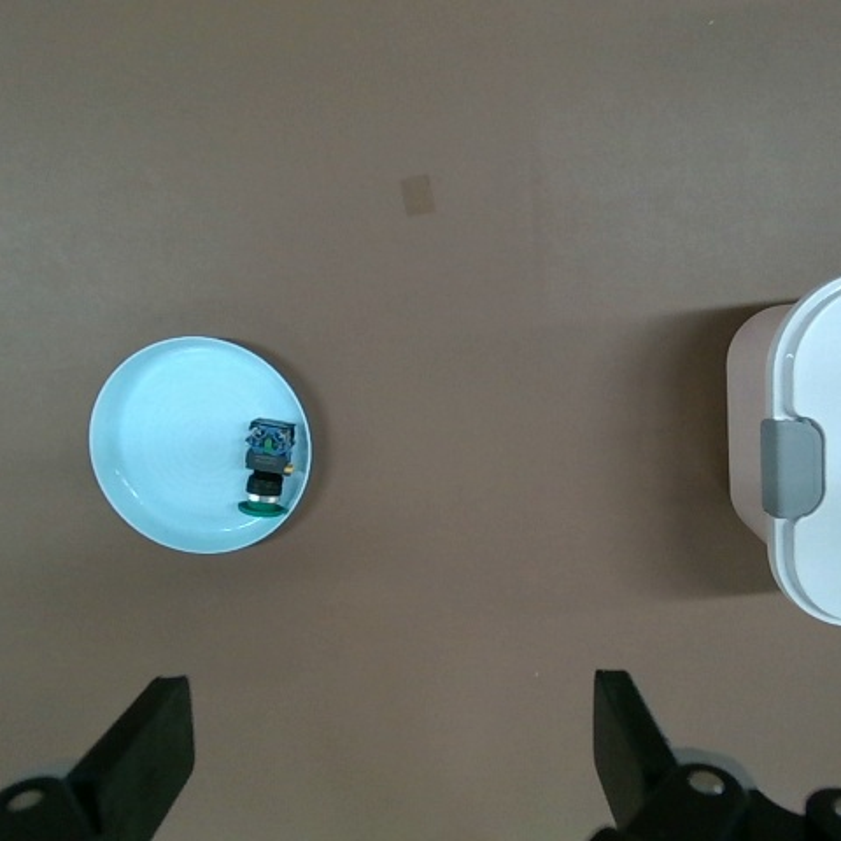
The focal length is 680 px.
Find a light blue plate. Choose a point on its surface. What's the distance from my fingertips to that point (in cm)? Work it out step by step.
Where the fingertips would meet: at (397, 685), depth ~ 16.4 cm
Light blue plate: at (176, 410), depth ~ 57.7 cm
Ahead = object depth - fingertip depth = 57.7 - 16.4 = 41.3 cm
Right of the fingertips ~ -21.4 cm
Down from the fingertips ~ -7.7 cm
Straight-line distance = sqrt(ahead**2 + right**2 + down**2) = sqrt(41.3**2 + (-21.4)**2 + (-7.7)**2) = 47.1 cm
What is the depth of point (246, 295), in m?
0.561
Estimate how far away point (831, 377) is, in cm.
42.7
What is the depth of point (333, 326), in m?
0.566
